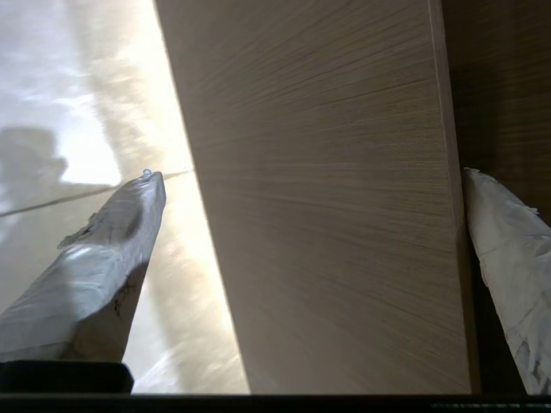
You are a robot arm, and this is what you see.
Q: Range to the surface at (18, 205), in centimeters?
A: 46.4 centimeters
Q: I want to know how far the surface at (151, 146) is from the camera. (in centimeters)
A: 55.0 centimeters
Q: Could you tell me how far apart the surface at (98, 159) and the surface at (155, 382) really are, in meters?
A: 0.335 meters
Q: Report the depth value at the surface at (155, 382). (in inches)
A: 21.9 inches
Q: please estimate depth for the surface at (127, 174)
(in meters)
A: 0.531 meters
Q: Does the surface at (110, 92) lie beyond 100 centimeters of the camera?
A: No
